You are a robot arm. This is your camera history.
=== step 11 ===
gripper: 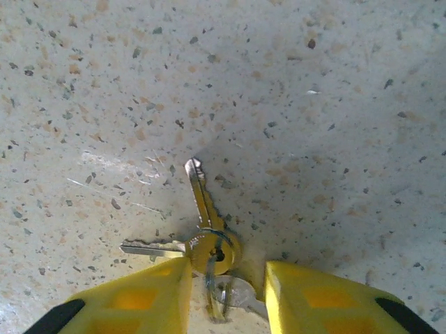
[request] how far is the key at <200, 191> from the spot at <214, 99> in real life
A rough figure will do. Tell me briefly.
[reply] My estimate is 3 cm.
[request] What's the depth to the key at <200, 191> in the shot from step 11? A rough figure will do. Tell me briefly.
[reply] Depth: 8 cm.
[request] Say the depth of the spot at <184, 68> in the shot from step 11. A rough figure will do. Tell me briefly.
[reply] About 7 cm.
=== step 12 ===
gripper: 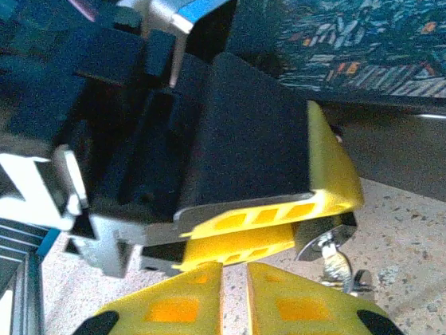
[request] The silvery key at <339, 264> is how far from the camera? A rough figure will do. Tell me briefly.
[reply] Somewhere near 11 cm.
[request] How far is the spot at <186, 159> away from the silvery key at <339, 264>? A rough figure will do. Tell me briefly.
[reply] Straight line: 7 cm.
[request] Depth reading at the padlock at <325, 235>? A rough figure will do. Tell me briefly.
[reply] About 11 cm.
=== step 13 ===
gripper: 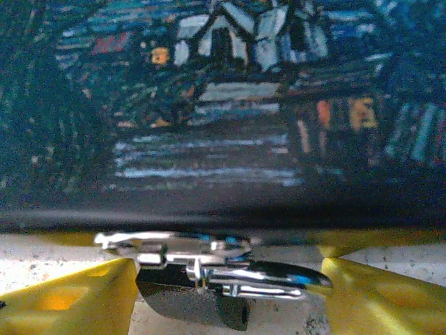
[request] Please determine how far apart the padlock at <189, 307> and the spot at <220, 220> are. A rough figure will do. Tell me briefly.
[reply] About 5 cm, straight-line.
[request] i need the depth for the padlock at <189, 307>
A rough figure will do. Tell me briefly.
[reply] Around 9 cm.
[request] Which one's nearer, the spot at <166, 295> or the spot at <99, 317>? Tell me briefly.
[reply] The spot at <99, 317>, by the look of it.
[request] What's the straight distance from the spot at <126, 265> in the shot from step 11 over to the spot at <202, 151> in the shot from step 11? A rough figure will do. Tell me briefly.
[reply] That's roughly 5 cm.
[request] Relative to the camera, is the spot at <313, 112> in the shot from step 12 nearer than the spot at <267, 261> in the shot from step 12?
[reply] Yep
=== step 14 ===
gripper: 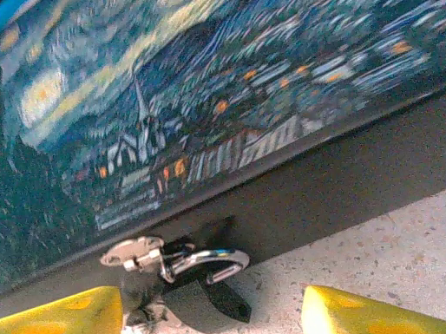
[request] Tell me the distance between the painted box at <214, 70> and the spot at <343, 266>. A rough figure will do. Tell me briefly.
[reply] Roughly 10 cm.
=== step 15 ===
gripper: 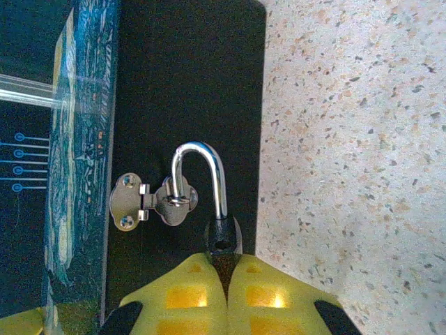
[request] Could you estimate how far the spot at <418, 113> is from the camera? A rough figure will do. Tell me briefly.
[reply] Its depth is about 10 cm.
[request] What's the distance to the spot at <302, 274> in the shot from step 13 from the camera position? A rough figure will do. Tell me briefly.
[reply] About 7 cm from the camera.
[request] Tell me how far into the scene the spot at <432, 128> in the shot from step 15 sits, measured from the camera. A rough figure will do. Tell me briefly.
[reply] The spot at <432, 128> in the shot from step 15 sits about 10 cm away.
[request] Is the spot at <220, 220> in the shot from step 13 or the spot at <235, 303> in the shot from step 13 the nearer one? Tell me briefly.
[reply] The spot at <220, 220> in the shot from step 13.
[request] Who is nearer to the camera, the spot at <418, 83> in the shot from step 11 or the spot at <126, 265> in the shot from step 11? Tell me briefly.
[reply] Looks like the spot at <418, 83> in the shot from step 11.
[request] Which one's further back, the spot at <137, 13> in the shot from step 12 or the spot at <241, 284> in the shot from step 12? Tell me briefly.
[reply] The spot at <241, 284> in the shot from step 12 is farther.
